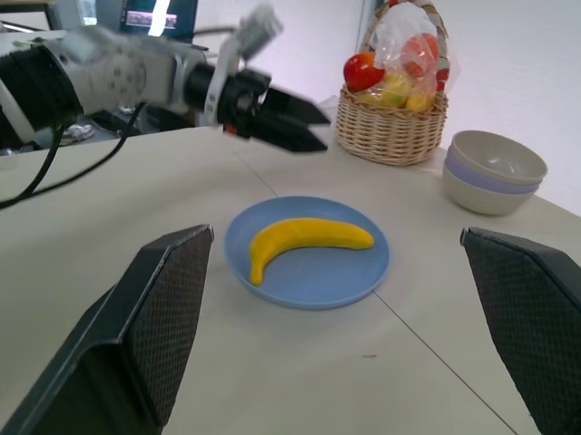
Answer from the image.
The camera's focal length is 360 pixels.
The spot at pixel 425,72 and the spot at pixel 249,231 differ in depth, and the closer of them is the spot at pixel 249,231.
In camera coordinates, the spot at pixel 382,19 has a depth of 25.5 inches.
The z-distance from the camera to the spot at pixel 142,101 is 14.1 inches.
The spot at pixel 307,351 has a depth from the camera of 13.0 inches.
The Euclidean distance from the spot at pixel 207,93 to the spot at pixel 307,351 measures 10.1 inches.
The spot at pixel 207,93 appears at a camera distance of 13.2 inches.
